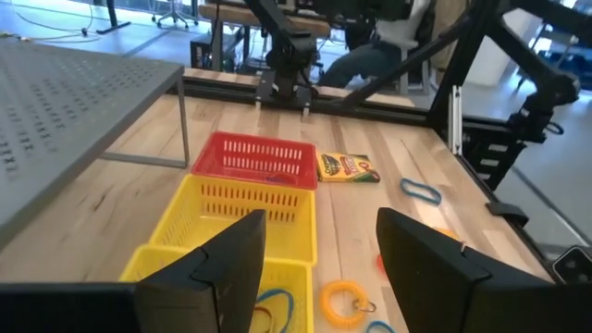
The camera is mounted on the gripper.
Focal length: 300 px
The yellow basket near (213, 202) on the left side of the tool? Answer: yes
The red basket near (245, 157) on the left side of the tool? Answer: yes
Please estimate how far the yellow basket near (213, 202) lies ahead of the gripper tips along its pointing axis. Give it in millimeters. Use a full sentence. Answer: The axial distance from the jaws to the yellow basket near (213, 202) is 233 mm.
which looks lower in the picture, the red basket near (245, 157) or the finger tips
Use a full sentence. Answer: In the picture, the finger tips appear lower than the red basket near (245, 157).
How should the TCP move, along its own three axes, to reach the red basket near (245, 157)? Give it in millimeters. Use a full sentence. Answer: The hand-frame displacement from the fingertips to the red basket near (245, 157) is 92 mm to the left, 85 mm down and 344 mm forward.
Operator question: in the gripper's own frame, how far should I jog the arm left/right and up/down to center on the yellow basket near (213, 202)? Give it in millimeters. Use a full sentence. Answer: In the gripper frame, pointing the fingers straight at the yellow basket near (213, 202) calls for a shift of 114 mm to the left and 107 mm down.
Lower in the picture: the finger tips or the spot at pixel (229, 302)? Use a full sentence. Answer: In the picture, the spot at pixel (229, 302) appears lower than the finger tips.
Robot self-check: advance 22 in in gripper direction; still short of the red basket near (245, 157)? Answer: no
